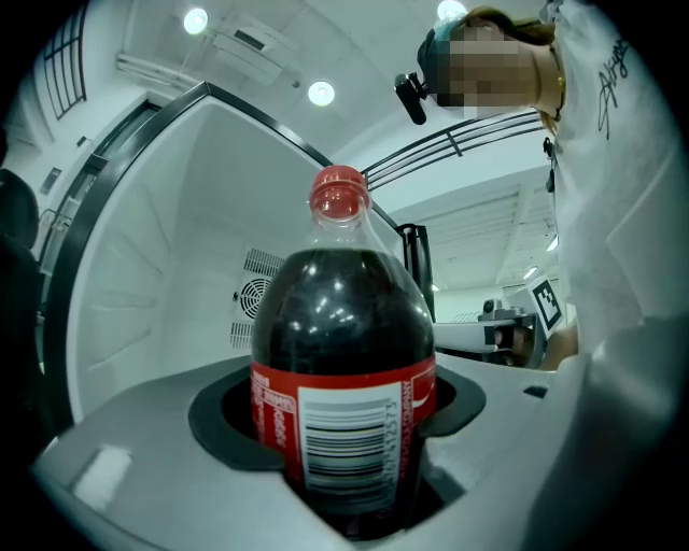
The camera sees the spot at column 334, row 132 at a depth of 2.77 m.
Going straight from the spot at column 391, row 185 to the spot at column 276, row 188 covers 2.41 m.
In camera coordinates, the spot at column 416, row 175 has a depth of 1.93 m.
